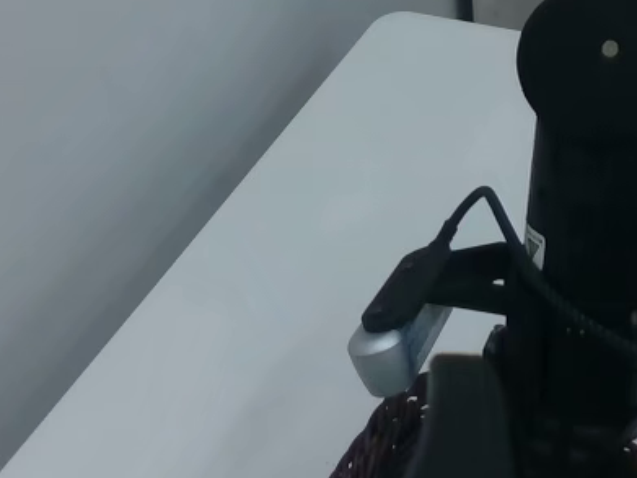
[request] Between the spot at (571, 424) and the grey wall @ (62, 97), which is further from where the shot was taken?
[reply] The grey wall @ (62, 97) is deeper.
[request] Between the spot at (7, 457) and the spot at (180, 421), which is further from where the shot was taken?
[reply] The spot at (7, 457) is deeper.
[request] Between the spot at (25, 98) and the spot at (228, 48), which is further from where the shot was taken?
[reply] The spot at (228, 48) is deeper.
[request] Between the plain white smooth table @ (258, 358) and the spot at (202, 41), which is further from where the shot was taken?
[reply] The spot at (202, 41) is deeper.
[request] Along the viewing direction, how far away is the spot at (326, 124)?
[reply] 898 mm from the camera.
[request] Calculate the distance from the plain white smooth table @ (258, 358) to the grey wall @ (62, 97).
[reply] ~252 mm
